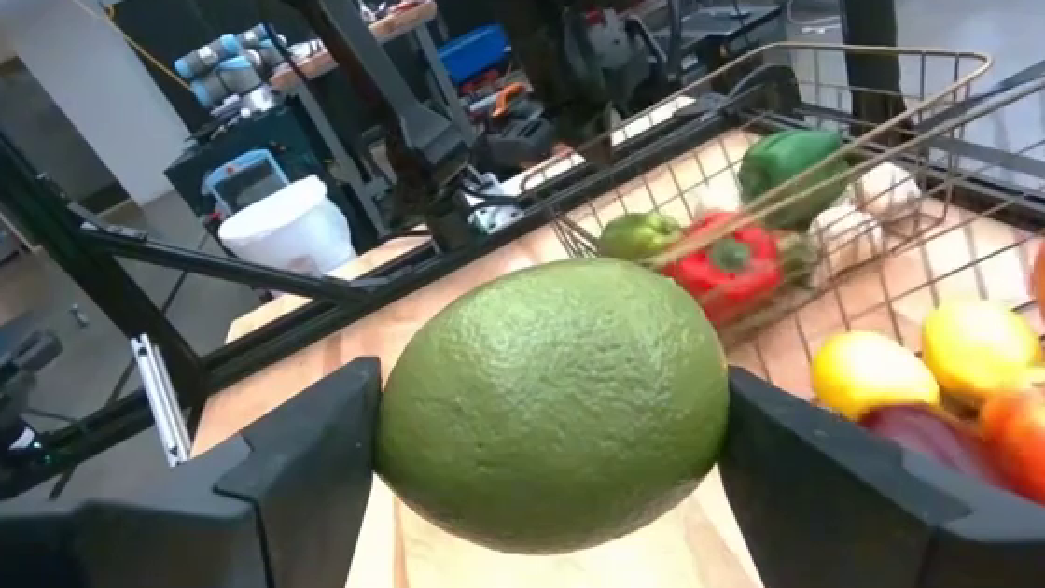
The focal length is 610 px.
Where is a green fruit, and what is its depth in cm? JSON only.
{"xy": [557, 398], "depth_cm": 8.6}
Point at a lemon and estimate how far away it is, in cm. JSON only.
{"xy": [872, 374], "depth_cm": 32.0}
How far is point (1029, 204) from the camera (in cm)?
41.1
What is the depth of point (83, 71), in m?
4.453
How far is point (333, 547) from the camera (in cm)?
7.9
